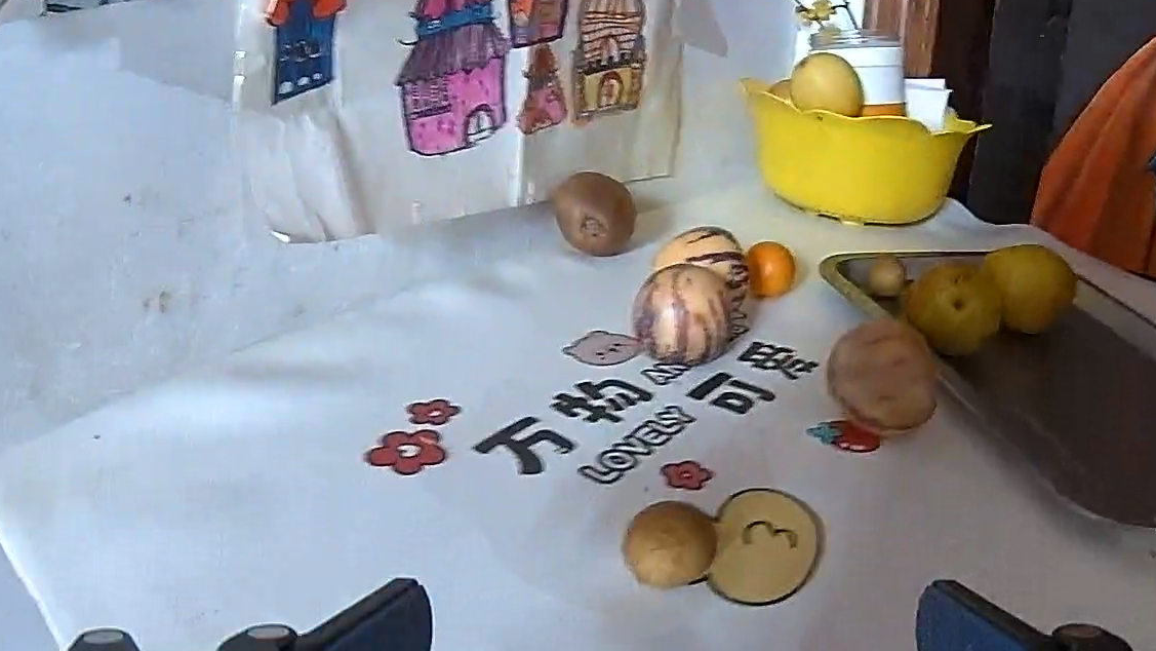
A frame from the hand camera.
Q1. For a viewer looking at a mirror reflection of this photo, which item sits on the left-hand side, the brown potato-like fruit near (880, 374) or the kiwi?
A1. the brown potato-like fruit

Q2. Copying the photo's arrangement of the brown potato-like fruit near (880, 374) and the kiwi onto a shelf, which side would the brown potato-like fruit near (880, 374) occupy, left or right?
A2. right

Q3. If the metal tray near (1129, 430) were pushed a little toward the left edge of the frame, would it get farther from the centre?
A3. no

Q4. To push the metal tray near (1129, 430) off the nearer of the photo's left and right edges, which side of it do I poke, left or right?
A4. left

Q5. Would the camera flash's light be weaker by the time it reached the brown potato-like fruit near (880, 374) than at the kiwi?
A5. no

